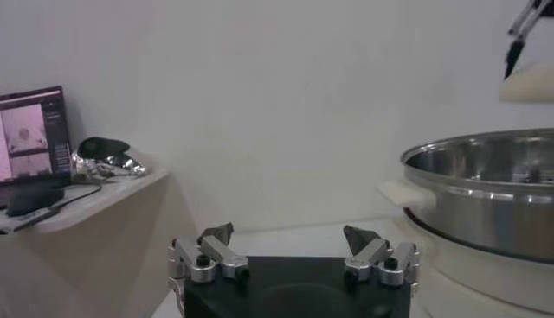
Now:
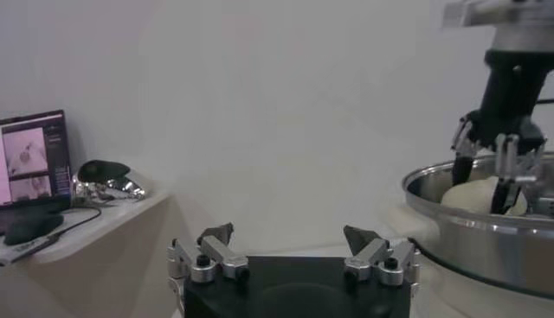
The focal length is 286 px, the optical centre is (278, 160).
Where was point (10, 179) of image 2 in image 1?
[10, 156]
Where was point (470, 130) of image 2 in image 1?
moved
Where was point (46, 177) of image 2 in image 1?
[46, 154]
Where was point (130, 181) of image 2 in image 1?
[130, 159]
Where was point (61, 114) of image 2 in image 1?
[59, 90]
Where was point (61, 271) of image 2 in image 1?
[63, 248]
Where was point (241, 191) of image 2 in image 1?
[240, 169]
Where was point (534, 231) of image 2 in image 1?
[529, 196]
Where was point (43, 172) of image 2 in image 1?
[43, 149]
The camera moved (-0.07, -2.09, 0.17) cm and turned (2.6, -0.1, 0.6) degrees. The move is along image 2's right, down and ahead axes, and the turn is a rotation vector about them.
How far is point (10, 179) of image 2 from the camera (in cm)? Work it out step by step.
Same point in image 1: (10, 156)
Lens distortion: small
Corrected for the turn = (10, 156) rotated by (-2.6, 0.1, -0.6) degrees = (11, 172)
Shift in y = 172 - 179 = -7 px, too small to triangulate
Estimated depth: about 76.9 cm
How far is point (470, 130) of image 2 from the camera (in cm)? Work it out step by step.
Same point in image 1: it moved, so can't triangulate
Estimated depth: about 35.8 cm
